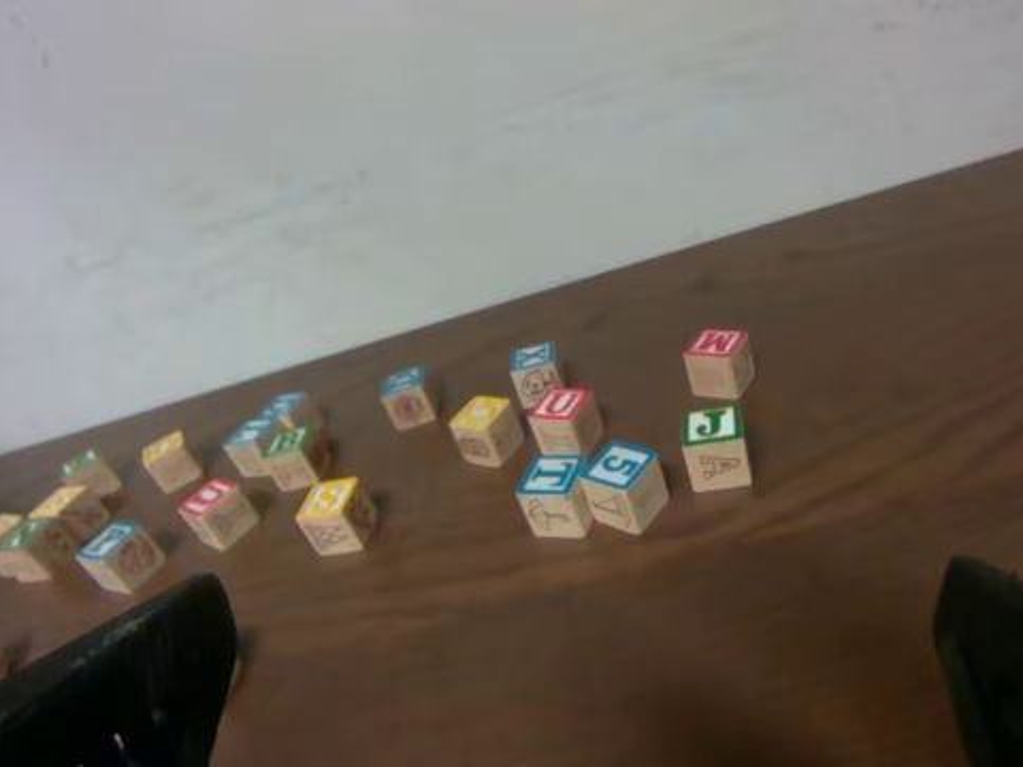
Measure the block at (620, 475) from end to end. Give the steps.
Physical size ≈ 4.6 cm
Edge pixels: (610, 444), (640, 533)
Size in pixels = √((640 - 610)² + (533 - 444)²) = 94 px
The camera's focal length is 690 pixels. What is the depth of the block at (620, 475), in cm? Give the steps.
Distance from the camera = focal length × physical size / size in pixels = 690 × 4.6 / 94 = 33.8 cm
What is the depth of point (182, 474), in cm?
51.0
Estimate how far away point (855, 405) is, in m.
0.373
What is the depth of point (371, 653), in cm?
32.6
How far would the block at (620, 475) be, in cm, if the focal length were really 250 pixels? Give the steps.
Distance from the camera = focal length × physical size / size in pixels = 250 × 4.6 / 94 = 12.2 cm
